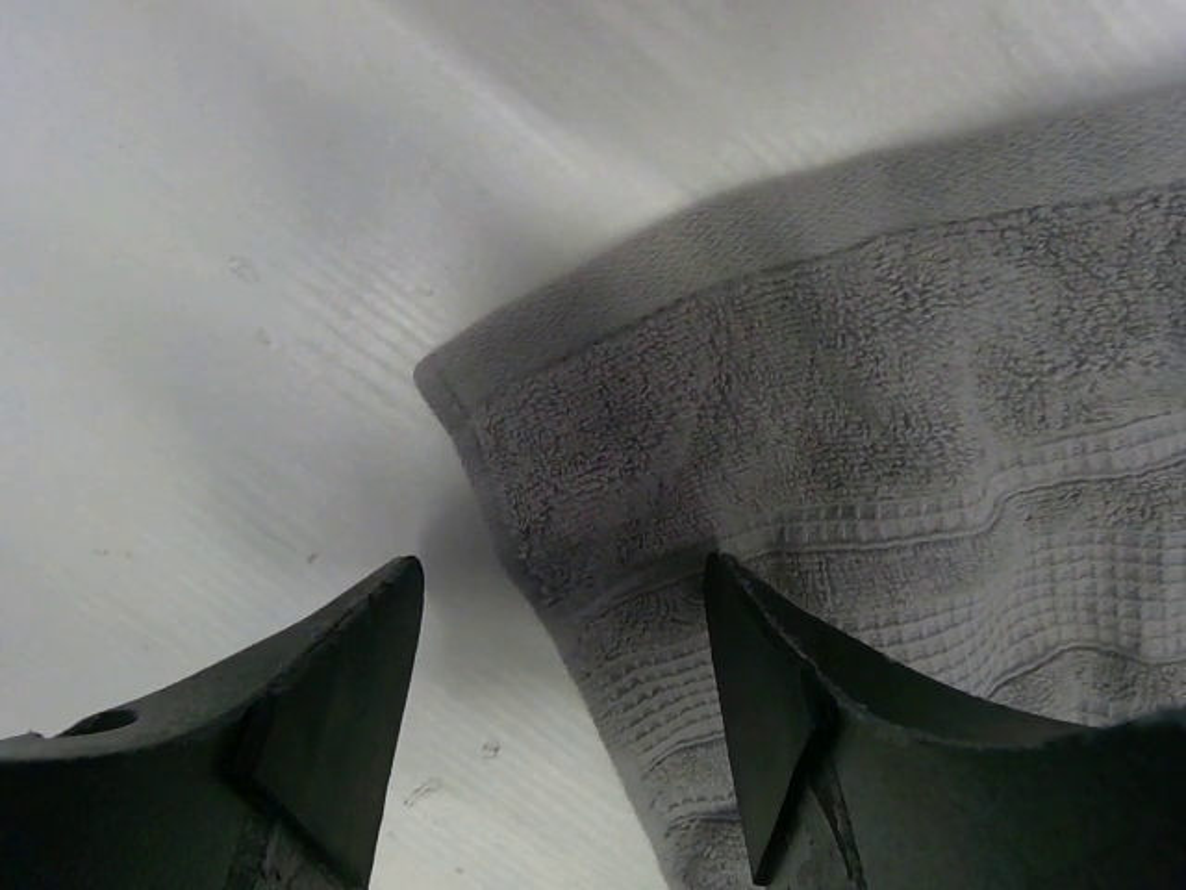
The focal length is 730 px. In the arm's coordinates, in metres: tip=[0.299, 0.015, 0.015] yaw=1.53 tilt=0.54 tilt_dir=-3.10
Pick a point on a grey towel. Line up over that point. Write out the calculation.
Grey towel: pixel (836, 425)
Spot straight below the gripper: (567, 561)
Gap right in the picture ≈ 0.054 m
Gap up in the picture ≈ 0.031 m
Picture right, in the arm's axes = (cos(yaw), sin(yaw)) = (cos(1.53), sin(1.53)) = (0.041, 0.999)
Picture up, in the arm's axes = (-sin(yaw), cos(yaw)) = (-0.999, 0.041)
Move = gap right × picture right + gap up × picture up = 0.054 × (0.041, 0.999) + 0.031 × (-0.999, 0.041) = (-0.029, 0.055) m
Goal = tip + move = (0.299, 0.015) + (-0.029, 0.055) = (0.270, 0.070) m
Length of the move = √((-0.029)² + 0.055²) = 0.062 m
Lined up before moving (within 0.02 m)? 0.062 ≥ 0.02, so no
